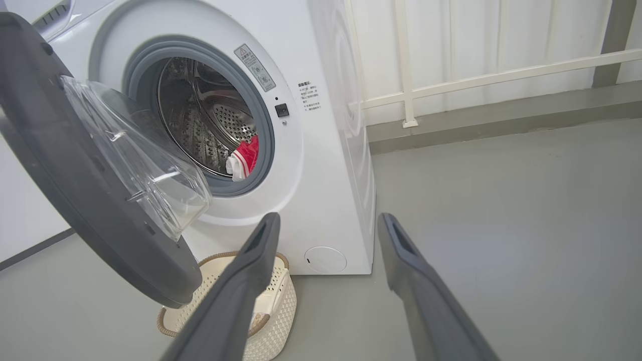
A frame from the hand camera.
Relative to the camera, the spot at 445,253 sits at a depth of 59.6 cm.
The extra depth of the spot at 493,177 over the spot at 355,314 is 28.0 cm.
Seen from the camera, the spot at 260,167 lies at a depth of 50.3 cm.
